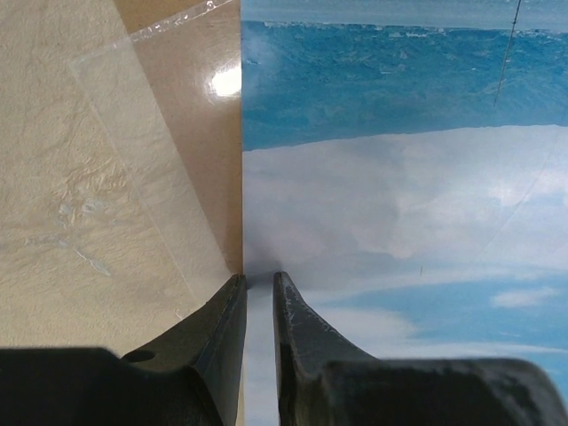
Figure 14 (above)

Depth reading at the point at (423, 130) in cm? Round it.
13 cm

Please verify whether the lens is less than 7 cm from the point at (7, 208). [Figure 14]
no

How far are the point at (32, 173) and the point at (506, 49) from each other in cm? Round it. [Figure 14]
17 cm

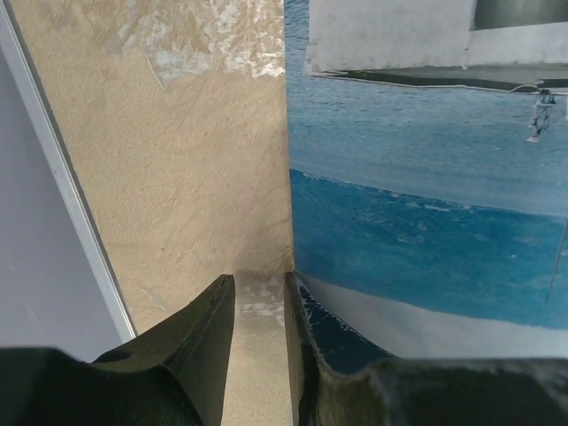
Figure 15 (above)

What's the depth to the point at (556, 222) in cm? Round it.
12 cm

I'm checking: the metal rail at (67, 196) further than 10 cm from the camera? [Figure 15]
yes

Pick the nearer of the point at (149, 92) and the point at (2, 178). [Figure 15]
the point at (149, 92)

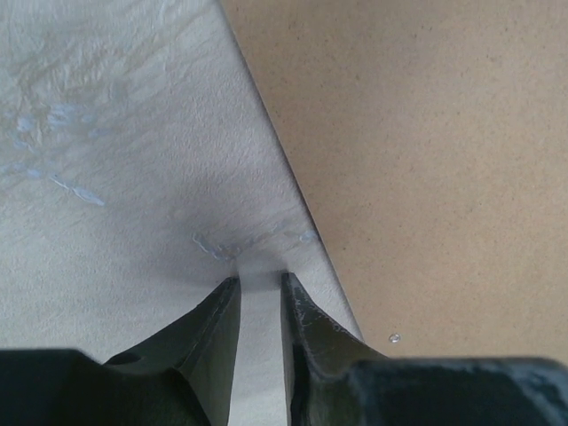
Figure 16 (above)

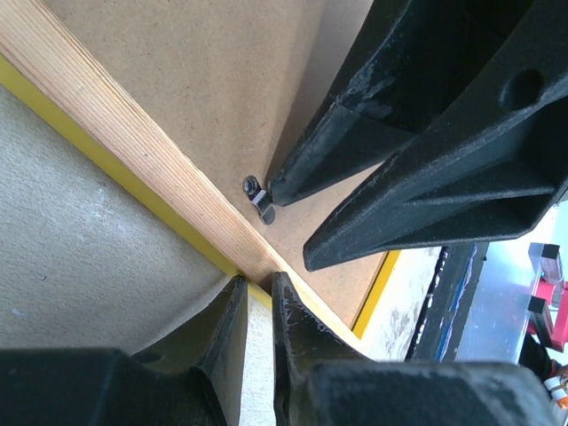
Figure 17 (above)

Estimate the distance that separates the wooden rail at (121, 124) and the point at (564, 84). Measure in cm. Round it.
10 cm

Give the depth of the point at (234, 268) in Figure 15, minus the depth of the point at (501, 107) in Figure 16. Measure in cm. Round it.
4 cm

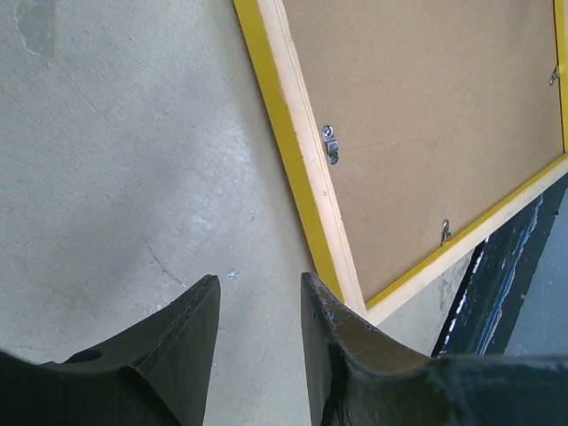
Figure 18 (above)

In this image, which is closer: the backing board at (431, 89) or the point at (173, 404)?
the point at (173, 404)

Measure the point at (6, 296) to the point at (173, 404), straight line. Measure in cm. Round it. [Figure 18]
13 cm

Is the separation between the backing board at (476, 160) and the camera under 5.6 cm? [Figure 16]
no

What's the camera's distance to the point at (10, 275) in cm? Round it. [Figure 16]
14 cm

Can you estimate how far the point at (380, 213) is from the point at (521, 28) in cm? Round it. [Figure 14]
7 cm

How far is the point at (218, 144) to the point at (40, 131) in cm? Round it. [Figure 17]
5 cm

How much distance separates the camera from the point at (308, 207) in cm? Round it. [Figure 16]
13 cm

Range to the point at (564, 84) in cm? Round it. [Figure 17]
8 cm

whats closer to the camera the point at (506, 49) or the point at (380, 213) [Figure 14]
the point at (506, 49)

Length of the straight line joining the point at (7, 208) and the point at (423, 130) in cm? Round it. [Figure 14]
16 cm

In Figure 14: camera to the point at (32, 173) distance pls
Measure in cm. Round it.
14 cm

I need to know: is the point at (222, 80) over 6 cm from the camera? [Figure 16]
yes

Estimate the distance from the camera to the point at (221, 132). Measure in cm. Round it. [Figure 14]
13 cm

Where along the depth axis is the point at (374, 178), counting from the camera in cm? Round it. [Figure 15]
13 cm

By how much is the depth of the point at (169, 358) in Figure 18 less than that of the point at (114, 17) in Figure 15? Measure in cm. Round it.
6 cm

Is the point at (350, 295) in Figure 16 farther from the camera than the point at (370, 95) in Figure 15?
yes

